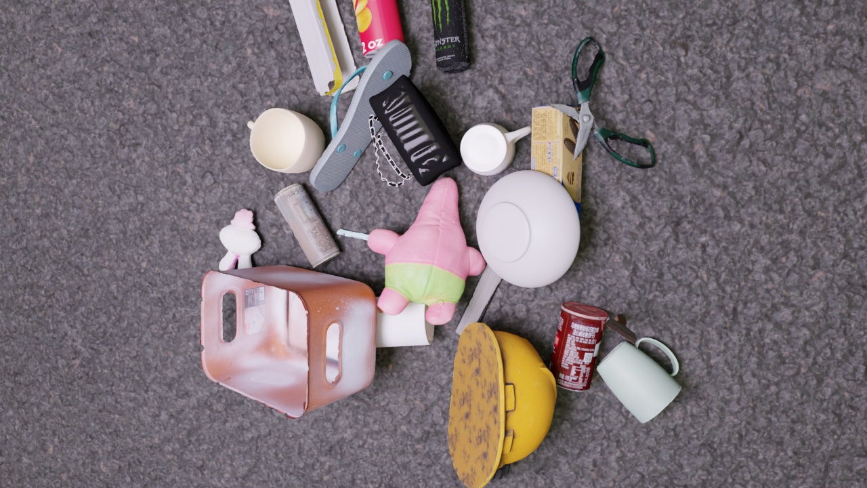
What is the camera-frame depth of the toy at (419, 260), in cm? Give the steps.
Edge pixels: (441, 177), (441, 325)
Physical span across the line of sight ≈ 22.9 cm
Span in the image = 325 - 177 = 148 px
Focal length ≈ 620 px
Depth = focal length × physical span / span in the image = 620 × 22.9 / 148 = 95.9 cm
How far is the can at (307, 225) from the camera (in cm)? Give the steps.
Edge pixels: (285, 187), (328, 260)
Physical span across the line of sight ≈ 14.1 cm
Span in the image = √((328 - 285)² + (260 - 187)²) = 85 px
Depth = focal length × physical span / span in the image = 620 × 14.1 / 85 = 102.8 cm
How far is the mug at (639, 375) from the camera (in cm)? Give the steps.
Edge pixels: (616, 345), (670, 403)
Physical span across the line of sight ≈ 12.0 cm
Span in the image = √((670 - 616)² + (403 - 345)²) = 79 px
Depth = focal length × physical span / span in the image = 620 × 12.0 / 79 = 94.2 cm
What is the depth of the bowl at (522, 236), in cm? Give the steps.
Edge pixels: (527, 170), (527, 287)
Physical span across the line of sight ≈ 17.4 cm
Span in the image = 287 - 170 = 117 px
Depth = focal length × physical span / span in the image = 620 × 17.4 / 117 = 92.2 cm
